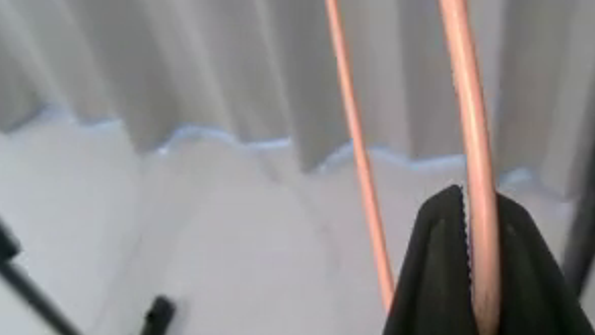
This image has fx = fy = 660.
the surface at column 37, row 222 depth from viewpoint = 1.6 meters
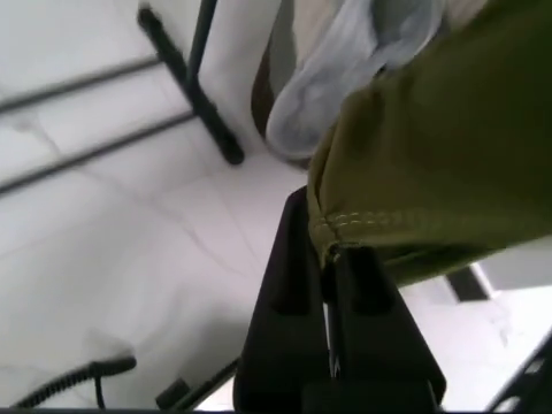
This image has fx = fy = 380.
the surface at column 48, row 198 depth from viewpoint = 0.7 meters
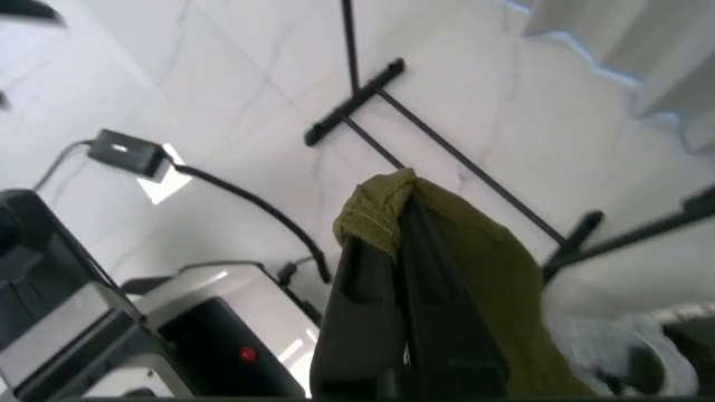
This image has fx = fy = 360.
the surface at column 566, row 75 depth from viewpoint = 1.1 meters
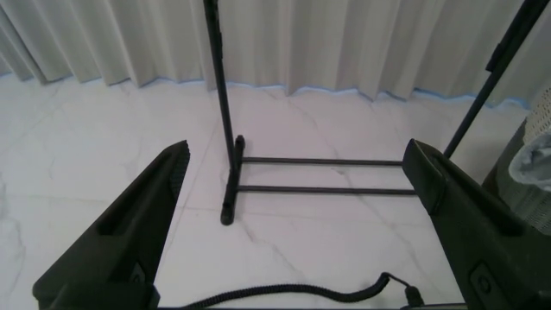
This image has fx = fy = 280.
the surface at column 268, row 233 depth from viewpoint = 0.9 meters
